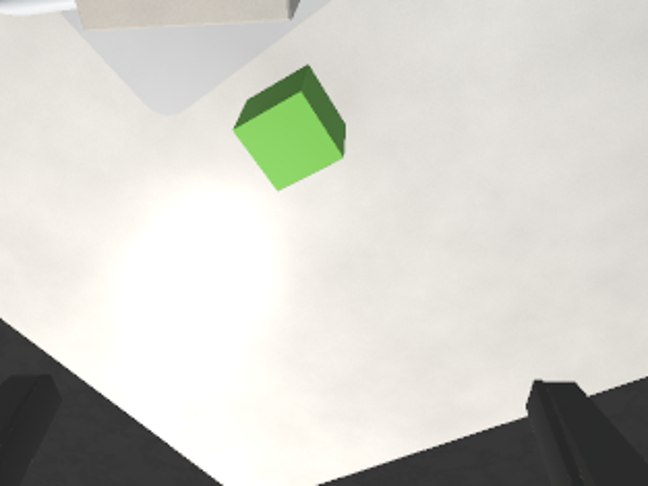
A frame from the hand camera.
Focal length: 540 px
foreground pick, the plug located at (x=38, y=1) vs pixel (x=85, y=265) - The plug located at (x=38, y=1).
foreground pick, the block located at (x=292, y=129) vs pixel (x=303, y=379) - The block located at (x=292, y=129).
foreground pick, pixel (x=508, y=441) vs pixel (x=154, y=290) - Pixel (x=154, y=290).
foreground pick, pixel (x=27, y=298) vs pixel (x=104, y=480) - Pixel (x=27, y=298).
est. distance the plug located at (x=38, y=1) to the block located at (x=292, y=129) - 10.7 centimetres.
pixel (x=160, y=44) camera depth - 21.7 centimetres.
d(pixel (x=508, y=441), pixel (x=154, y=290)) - 127.5 centimetres.
